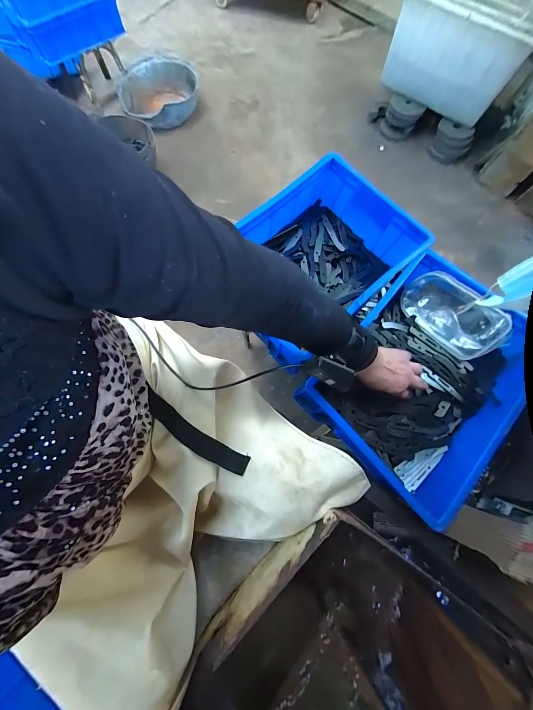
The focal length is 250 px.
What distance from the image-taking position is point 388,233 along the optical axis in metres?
0.59

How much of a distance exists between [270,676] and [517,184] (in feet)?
7.20

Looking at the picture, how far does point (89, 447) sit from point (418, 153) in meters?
2.21

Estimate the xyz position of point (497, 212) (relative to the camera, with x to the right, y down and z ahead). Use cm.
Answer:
(131.0, -80.9, 141.8)

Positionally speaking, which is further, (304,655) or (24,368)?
(304,655)

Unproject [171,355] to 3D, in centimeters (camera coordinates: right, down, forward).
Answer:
(-13.3, 0.1, 35.1)

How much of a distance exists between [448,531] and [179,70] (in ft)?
8.02

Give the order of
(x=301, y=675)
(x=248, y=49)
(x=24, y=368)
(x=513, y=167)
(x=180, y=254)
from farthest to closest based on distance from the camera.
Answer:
(x=248, y=49) > (x=513, y=167) > (x=301, y=675) > (x=180, y=254) > (x=24, y=368)

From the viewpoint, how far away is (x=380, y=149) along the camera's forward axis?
153.2 cm

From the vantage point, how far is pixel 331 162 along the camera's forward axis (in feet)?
1.83

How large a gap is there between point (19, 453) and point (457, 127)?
2266 millimetres

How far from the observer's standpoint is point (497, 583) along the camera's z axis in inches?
13.47

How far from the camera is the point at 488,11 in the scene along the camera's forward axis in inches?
44.64

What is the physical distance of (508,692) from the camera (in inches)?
9.75

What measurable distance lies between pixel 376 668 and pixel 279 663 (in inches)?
6.73

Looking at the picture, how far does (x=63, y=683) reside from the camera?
0.28 metres

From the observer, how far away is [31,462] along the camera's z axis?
15.1 cm

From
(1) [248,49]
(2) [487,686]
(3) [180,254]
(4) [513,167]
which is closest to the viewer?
(3) [180,254]

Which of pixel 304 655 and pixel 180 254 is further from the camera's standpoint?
pixel 304 655

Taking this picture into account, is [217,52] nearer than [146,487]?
No

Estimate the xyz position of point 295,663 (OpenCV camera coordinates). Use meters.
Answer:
(0.042, 0.457, 0.371)

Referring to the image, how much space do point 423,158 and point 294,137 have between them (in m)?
0.82

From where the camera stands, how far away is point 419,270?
534 millimetres
